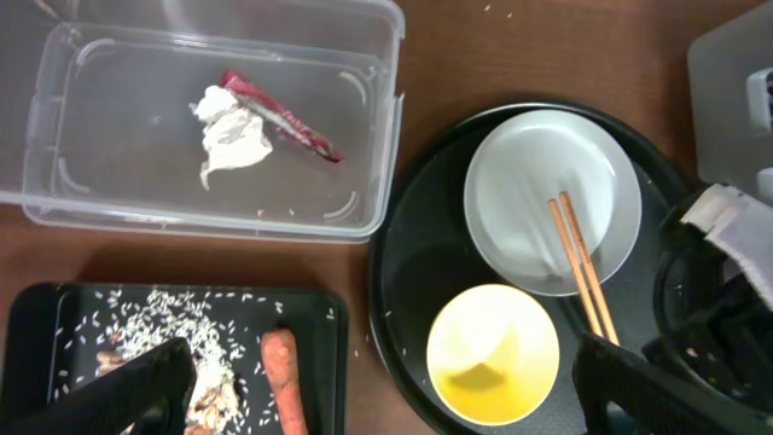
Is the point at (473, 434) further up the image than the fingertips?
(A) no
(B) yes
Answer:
(A) no
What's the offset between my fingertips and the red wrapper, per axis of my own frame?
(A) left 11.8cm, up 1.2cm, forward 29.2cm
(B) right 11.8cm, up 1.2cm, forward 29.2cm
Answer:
(A) left 11.8cm, up 1.2cm, forward 29.2cm
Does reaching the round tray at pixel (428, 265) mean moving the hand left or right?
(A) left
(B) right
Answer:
(B) right
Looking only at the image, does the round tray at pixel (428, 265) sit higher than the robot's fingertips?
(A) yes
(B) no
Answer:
(A) yes
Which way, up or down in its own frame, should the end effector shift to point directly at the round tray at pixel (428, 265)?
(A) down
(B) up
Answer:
(A) down
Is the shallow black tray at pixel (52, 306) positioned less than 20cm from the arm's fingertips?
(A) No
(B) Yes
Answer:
(A) No
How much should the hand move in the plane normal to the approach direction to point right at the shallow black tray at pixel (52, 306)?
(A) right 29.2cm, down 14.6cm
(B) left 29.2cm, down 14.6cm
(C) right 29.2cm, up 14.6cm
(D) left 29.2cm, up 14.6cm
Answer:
(B) left 29.2cm, down 14.6cm
